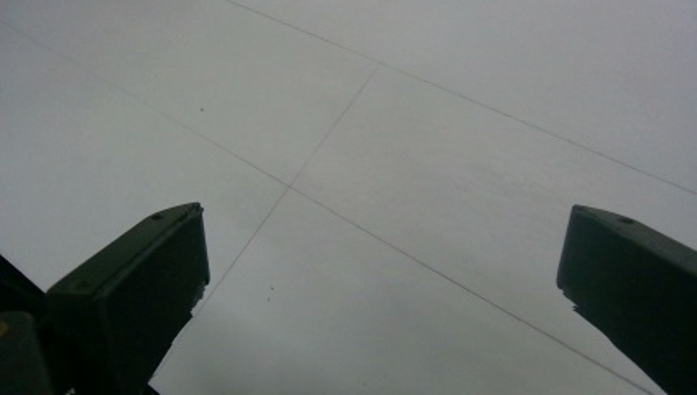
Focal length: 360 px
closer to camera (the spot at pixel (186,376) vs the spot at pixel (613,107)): spot at pixel (186,376)
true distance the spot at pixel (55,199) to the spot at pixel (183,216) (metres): 0.17
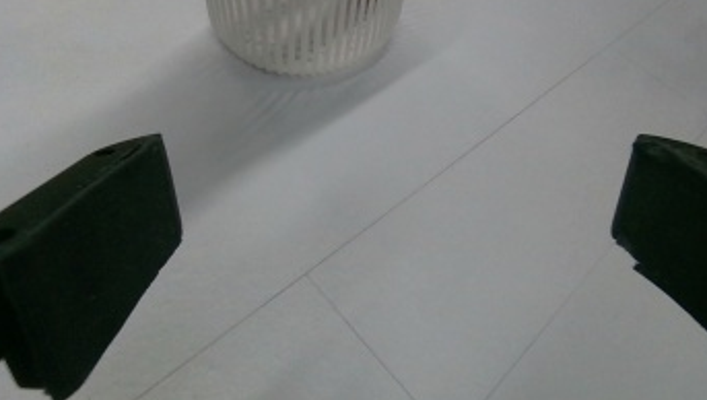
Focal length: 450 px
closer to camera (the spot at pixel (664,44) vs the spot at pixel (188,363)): spot at pixel (188,363)
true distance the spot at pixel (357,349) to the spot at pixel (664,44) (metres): 0.36
